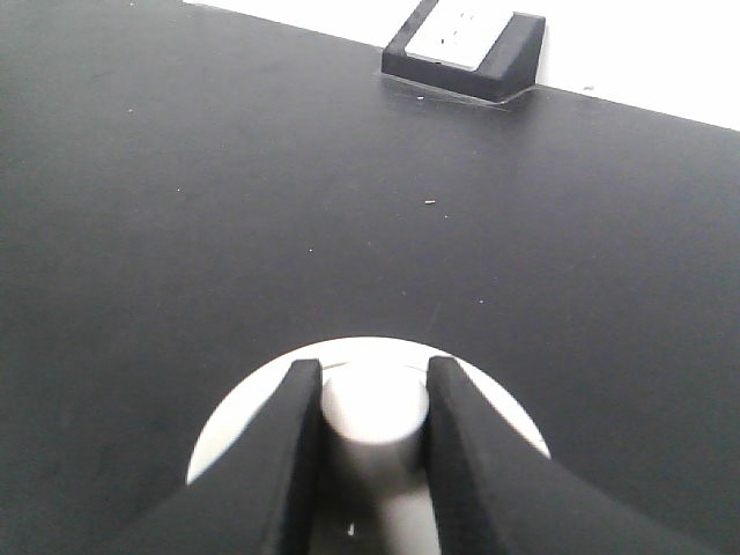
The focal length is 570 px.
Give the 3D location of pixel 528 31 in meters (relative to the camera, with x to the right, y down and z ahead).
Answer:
(0.160, -0.231, 0.588)

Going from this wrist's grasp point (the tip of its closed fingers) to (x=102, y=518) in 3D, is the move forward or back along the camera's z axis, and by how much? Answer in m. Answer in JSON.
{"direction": "forward", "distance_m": 0.080}

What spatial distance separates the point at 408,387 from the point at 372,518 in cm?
2.6

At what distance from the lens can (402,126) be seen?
1.698 ft

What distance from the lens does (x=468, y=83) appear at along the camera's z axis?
58.2cm

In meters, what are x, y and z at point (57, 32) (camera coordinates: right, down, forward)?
(-0.398, -0.284, 0.725)

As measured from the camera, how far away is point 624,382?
268 mm

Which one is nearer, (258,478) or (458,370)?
(258,478)

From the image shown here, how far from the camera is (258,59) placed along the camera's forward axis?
667mm

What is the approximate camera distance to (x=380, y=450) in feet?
0.35

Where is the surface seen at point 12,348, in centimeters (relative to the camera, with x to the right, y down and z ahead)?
(-16.8, 4.3, 26.7)

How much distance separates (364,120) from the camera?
524 mm

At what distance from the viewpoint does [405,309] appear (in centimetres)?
30.4

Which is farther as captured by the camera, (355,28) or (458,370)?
(355,28)

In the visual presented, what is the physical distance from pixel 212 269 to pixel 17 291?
0.323ft

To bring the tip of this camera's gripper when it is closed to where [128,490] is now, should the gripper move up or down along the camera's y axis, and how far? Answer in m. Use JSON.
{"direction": "down", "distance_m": 0.055}

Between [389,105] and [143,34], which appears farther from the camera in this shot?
[143,34]

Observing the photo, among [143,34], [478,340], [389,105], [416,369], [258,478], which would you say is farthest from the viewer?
[143,34]

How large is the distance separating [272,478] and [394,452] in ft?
0.12

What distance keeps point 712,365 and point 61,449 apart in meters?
0.29

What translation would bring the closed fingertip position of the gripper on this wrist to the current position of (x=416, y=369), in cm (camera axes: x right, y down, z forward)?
(1.1, -0.1, 2.8)

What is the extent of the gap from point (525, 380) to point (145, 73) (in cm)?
52.6

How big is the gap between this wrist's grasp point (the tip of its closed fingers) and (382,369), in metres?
0.007

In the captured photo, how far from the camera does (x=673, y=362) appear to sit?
0.28 m

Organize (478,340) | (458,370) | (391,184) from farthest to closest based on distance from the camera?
(391,184)
(478,340)
(458,370)

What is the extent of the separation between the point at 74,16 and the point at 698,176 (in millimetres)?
801

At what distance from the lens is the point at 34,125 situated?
481mm
